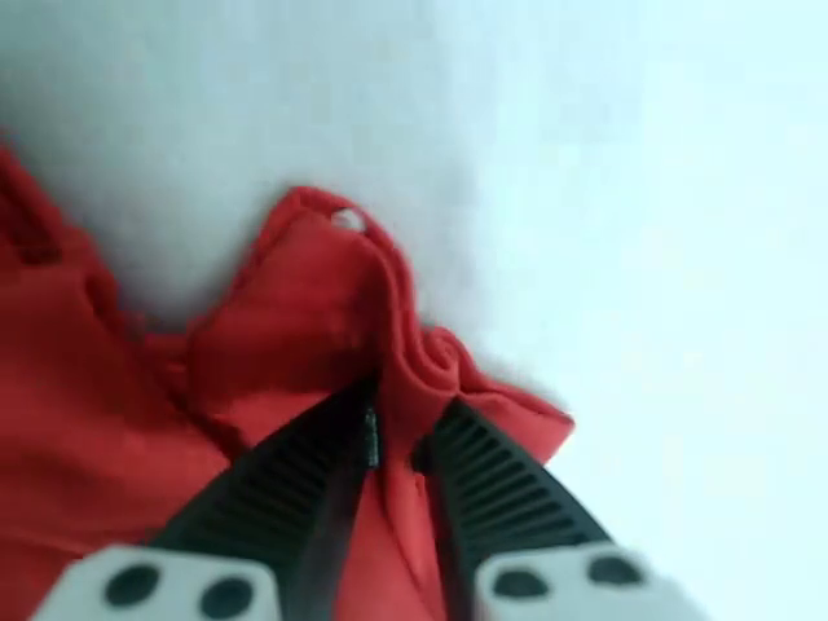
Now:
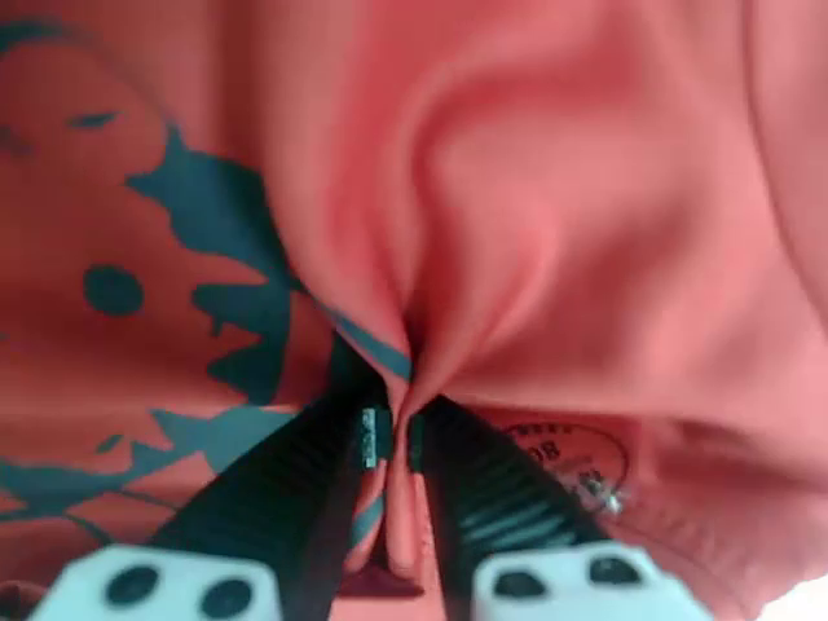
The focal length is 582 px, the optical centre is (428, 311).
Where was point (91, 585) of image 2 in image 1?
on the gripper
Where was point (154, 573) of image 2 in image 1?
on the gripper
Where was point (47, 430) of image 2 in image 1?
out of view
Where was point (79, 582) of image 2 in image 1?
on the gripper
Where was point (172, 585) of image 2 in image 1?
on the gripper
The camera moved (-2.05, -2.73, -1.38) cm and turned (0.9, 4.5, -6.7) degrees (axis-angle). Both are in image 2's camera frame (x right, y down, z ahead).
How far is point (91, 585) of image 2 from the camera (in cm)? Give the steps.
Match in image 1: it moves with the camera, so can't triangulate
Estimated depth ≈ 7.2 cm
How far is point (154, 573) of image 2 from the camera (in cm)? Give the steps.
Match in image 1: it moves with the camera, so can't triangulate
Estimated depth ≈ 7.5 cm
